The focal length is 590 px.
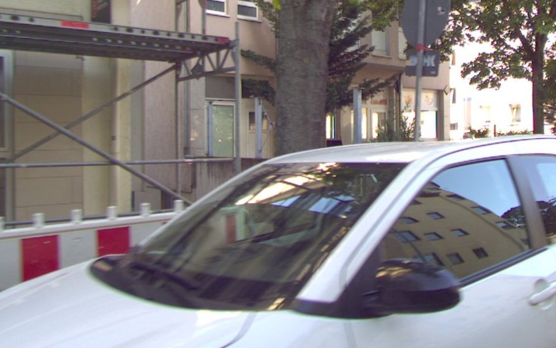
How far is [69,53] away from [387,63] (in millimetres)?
15011

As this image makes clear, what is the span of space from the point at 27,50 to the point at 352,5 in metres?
10.7

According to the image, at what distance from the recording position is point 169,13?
1699cm

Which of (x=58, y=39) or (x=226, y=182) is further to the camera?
(x=58, y=39)

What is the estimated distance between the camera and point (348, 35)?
1553 cm

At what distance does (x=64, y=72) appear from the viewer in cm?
685

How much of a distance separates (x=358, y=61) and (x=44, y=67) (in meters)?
10.8

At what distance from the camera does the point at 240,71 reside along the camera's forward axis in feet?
19.1

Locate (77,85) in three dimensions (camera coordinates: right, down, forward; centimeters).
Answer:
(-232, -99, 692)

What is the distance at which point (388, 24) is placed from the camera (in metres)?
19.7

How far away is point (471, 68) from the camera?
582 inches

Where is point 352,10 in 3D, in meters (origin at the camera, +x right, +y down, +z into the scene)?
(2.04, -4.31, 15.85)

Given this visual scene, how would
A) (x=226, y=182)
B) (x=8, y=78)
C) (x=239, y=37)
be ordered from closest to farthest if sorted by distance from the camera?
(x=226, y=182) < (x=239, y=37) < (x=8, y=78)

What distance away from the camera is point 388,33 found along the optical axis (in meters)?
19.9

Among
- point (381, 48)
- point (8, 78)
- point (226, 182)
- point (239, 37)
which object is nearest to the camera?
point (226, 182)

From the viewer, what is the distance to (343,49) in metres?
18.3

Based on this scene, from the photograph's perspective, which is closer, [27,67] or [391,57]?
[27,67]

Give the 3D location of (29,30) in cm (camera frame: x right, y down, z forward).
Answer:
(-228, -127, 548)

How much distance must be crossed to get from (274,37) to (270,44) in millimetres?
265

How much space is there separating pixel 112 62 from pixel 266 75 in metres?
11.2

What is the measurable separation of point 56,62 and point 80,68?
0.27m

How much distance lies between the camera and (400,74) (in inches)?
848

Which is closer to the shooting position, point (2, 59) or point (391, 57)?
point (2, 59)
